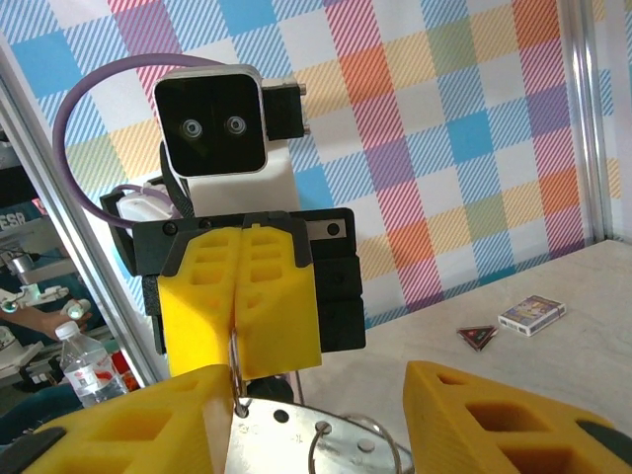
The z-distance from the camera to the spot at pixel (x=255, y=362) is 0.104 m.
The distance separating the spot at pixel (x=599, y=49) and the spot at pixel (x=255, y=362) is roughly 0.946 m.
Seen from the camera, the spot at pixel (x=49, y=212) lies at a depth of 0.676 m.
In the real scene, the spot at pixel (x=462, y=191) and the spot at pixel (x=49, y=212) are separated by 0.786 m, point to point.
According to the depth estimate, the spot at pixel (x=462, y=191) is 0.804 m from the camera.
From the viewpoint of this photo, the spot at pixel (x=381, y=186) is 0.776 m away.
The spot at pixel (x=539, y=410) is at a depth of 0.066 m.
